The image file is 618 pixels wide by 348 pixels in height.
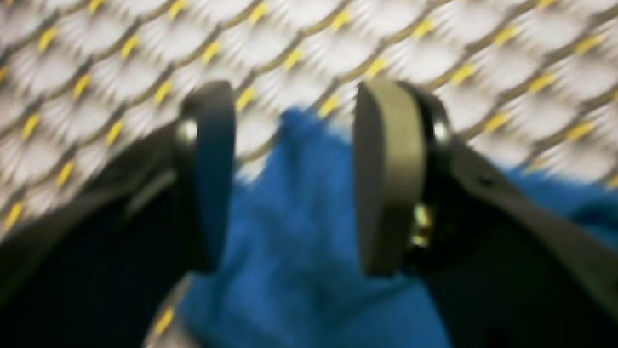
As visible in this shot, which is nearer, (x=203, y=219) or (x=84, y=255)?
(x=84, y=255)

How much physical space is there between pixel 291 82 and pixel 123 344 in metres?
0.145

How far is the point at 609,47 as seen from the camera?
204 millimetres

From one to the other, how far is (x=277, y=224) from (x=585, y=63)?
154mm

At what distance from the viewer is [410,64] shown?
20.6 cm

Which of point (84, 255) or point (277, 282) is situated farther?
point (277, 282)

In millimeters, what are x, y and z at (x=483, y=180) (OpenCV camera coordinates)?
(31, 1, 84)

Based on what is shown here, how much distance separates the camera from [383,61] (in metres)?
0.207

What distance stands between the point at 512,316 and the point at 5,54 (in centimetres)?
23.5

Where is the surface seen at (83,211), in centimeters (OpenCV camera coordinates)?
(-3.6, 0.6, 7.3)

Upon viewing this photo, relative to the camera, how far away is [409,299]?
200 millimetres

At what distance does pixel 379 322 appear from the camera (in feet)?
0.656

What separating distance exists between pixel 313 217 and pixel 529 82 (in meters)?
0.113

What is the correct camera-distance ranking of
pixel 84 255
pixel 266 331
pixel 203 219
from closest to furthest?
pixel 84 255
pixel 203 219
pixel 266 331

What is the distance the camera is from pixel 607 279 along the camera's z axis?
6.2 cm

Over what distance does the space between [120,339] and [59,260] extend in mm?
25

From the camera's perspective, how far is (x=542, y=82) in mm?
204

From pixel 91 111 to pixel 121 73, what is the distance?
2.2 cm

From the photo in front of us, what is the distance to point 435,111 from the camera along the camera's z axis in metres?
0.092

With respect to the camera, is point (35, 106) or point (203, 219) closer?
point (203, 219)

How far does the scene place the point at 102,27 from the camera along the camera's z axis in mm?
211

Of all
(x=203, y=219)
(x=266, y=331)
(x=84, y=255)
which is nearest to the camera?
(x=84, y=255)

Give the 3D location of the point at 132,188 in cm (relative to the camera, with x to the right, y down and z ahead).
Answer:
(-3.2, 0.2, 8.2)
